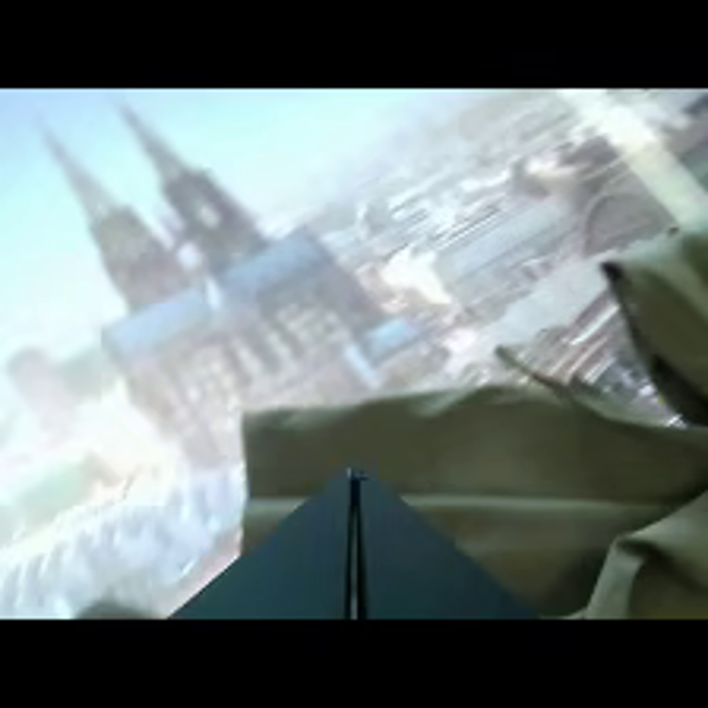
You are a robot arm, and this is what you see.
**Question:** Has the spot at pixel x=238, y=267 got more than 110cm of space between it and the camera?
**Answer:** No.

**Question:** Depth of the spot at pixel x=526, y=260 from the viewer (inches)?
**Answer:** 20.7in.

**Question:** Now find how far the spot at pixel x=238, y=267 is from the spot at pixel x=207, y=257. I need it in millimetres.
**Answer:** 24mm.

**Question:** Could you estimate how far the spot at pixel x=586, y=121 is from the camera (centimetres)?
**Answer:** 57.3cm.

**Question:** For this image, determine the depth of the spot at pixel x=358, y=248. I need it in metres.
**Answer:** 0.539m.

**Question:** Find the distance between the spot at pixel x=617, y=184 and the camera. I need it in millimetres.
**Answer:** 547mm.

